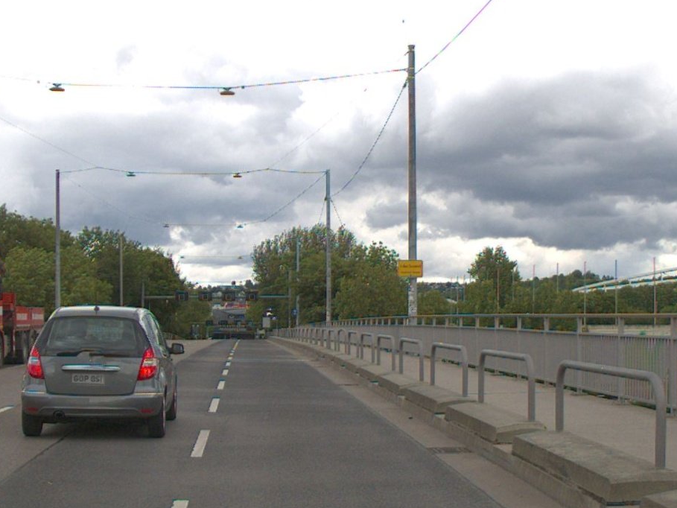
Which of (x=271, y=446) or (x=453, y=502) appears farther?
(x=271, y=446)

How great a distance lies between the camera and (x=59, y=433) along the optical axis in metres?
14.0

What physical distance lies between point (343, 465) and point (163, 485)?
2326mm

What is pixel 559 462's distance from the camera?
10664 mm

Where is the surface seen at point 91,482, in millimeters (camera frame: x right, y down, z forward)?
(-2304, 2032, 11093)

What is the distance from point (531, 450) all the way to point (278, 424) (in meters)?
6.40

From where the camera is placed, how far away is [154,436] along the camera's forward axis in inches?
552

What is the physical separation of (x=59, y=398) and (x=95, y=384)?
0.43 m

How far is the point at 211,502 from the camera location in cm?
996

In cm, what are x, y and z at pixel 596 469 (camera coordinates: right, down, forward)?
(208, 166, 969)

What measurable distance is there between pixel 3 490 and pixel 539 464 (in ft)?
16.2

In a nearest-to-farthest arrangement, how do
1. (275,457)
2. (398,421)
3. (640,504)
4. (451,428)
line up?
(640,504), (275,457), (451,428), (398,421)

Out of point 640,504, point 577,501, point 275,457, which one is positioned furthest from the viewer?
point 275,457

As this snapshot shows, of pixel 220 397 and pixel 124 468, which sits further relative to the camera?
pixel 220 397

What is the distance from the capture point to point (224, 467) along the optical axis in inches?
486

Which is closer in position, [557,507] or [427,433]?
[557,507]

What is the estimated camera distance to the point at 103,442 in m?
14.4

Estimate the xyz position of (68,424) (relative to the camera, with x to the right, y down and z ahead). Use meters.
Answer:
(-3.08, 1.85, 13.55)

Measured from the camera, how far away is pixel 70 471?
1178 centimetres

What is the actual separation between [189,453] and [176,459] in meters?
0.43

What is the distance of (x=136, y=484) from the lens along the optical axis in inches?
432

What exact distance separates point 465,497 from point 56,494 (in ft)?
11.8

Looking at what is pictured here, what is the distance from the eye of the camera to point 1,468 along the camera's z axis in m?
12.0
